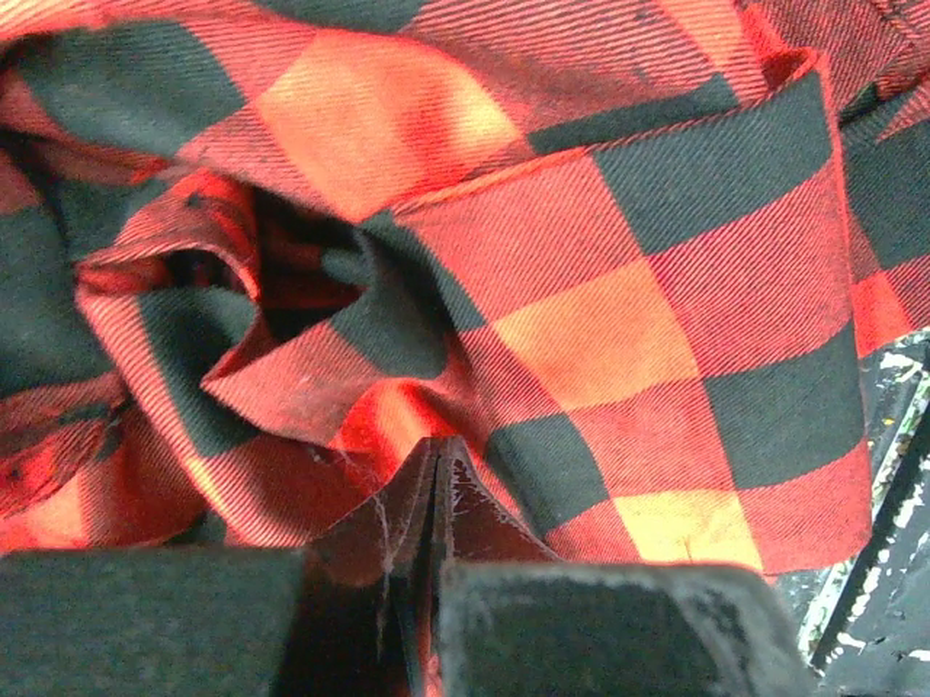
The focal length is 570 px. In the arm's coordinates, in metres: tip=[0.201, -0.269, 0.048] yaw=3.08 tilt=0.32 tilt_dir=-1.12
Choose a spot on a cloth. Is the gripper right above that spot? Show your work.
Cloth: at (605, 240)
Going straight down, the gripper lands at: (448, 424)
Offset right in the image ≈ 0.034 m
Offset up in the image ≈ 0.059 m
Image right, in the arm's axes = (cos(yaw), sin(yaw)) = (cos(3.08), sin(3.08)) = (-0.998, 0.062)
Image up, in the arm's axes = (-sin(yaw), cos(yaw)) = (-0.062, -0.998)
Move = offset right · image right + offset up · image up = 0.034 · (-0.998, 0.062) + 0.059 · (-0.062, -0.998) = (-0.038, -0.057) m
New position = tip + move = (0.201, -0.269) + (-0.038, -0.057) = (0.163, -0.326) m
Distance to move = √((-0.038)² + (-0.057)²) = 0.069 m
Lined up (within 0.02 m)? 0.069 ≥ 0.02, so no
